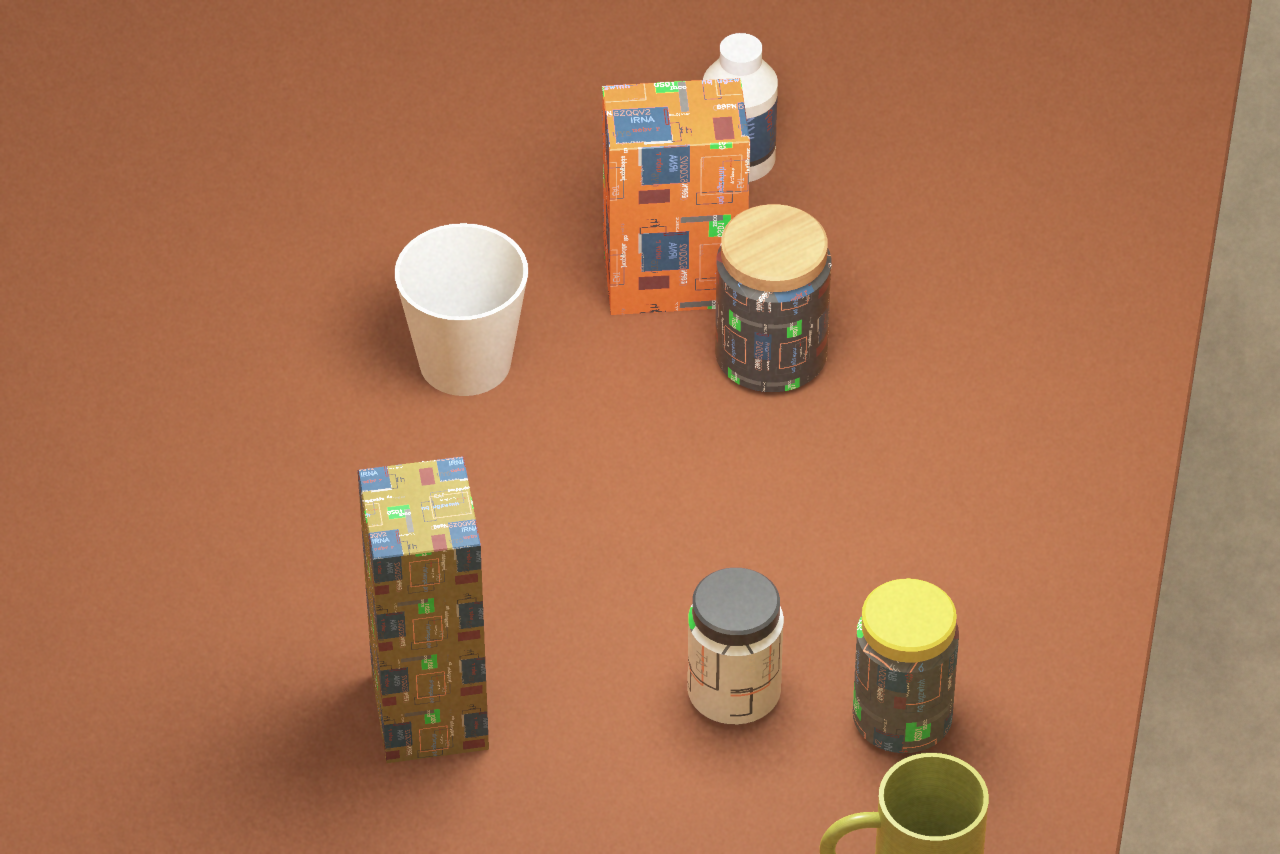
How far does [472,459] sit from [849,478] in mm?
257

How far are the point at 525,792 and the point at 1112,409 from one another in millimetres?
518

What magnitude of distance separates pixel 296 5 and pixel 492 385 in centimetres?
41.7

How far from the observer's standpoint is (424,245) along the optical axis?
3189mm

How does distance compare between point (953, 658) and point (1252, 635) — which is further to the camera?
point (1252, 635)

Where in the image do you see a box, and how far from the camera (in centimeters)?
(670, 189), 317.1 centimeters

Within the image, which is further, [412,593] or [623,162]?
[623,162]

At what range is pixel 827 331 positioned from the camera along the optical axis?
320.2 cm

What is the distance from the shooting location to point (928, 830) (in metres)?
2.947

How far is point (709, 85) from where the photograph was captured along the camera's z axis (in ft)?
10.431

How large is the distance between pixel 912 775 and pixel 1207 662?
4.610ft

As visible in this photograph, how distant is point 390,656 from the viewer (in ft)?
9.568

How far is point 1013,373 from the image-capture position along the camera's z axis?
3223 millimetres

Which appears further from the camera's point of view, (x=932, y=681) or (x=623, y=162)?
(x=623, y=162)

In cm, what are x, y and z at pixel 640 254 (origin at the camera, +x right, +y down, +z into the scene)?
(0.0, -11.9, 321.6)

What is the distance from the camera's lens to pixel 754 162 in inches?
131.29

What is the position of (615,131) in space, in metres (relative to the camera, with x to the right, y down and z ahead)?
(-0.017, -0.200, 3.150)

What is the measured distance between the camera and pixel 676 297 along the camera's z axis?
3.252 m
